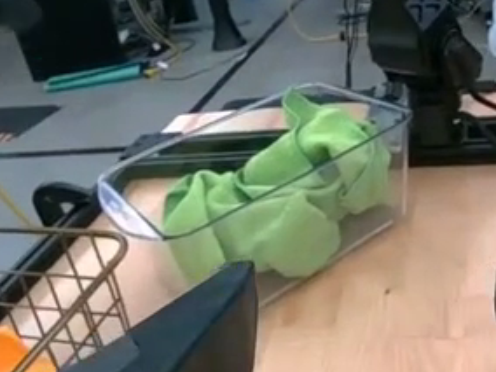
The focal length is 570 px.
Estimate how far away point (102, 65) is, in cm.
449.7
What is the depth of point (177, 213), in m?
0.446
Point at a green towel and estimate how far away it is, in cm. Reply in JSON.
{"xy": [273, 219], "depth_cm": 44.2}
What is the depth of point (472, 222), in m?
0.505
